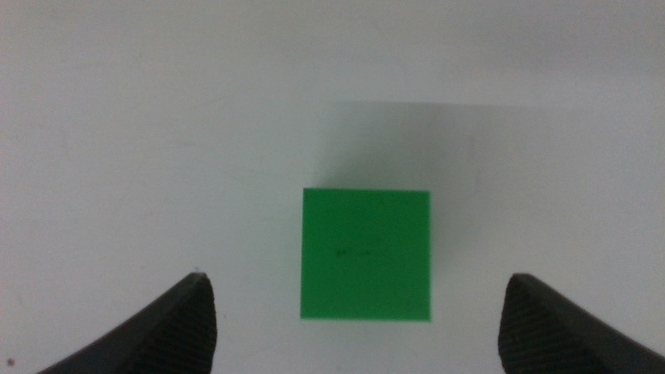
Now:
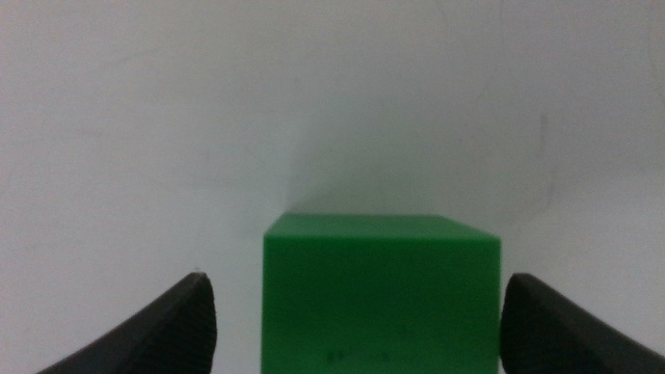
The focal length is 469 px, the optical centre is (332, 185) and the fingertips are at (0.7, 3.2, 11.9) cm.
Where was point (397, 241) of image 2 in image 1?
[377, 194]
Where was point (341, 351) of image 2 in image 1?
[344, 250]
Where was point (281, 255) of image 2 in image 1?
[312, 197]
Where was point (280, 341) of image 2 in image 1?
[311, 244]
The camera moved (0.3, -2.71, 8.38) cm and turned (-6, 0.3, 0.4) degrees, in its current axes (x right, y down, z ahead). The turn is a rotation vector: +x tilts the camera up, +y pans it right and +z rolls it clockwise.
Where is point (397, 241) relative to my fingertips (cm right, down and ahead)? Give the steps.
In image 1: (377, 194)
Lens distortion: small
With the camera's turn undone = (377, 194) rotated by (6, -0.3, -0.4) degrees = (375, 144)
Parallax in y = 144 - 241 = -97 px
Pixels from centre = 144 - 185 = -41 px
Depth = (focal length * move down - pixels from centre * move ahead) / parallax = (469 * (-2.71) - (-41) * 8.38) / (-97) = (-1270.99 - (-343.58)) / (-97) = -927.41 / (-97) = 9.6 cm
Right of the camera = (x - centre x) * depth / focal length = (397 - 332) * 9.6 / 469 = 1.3 cm
Down from the camera = (y - centre y) * depth / focal length = (241 - 185) * 9.6 / 469 = 1.1 cm
From the fingertips = (right, down, depth) - fingertips = (1.3, 1.1, 9.6) - (0.7, 3.2, 11.9) = (0.6, -2.1, -2.3) cm
Between the fingers? no
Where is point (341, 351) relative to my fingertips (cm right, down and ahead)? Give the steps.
In image 1: (344, 250)
Lens distortion: small
With the camera's turn undone = (344, 250) rotated by (6, -0.3, -0.4) degrees = (342, 200)
Parallax in y = 200 - 351 = -151 px
Pixels from centre = 200 - 185 = 15 px
Depth = (focal length * move down - pixels from centre * move ahead) / parallax = (469 * (-2.71) - 15 * 8.38) / (-151) = (-1270.99 - 125.7) / (-151) = -1396.69 / (-151) = 9.2 cm
Right of the camera = (x - centre x) * depth / focal length = (341 - 332) * 9.2 / 469 = 0.2 cm
Down from the camera = (y - centre y) * depth / focal length = (351 - 185) * 9.2 / 469 = 3.3 cm
From the fingertips = (right, down, depth) - fingertips = (0.2, 3.3, 9.2) - (0.7, 3.2, 11.9) = (-0.5, 0.1, -2.7) cm
Between the fingers? yes
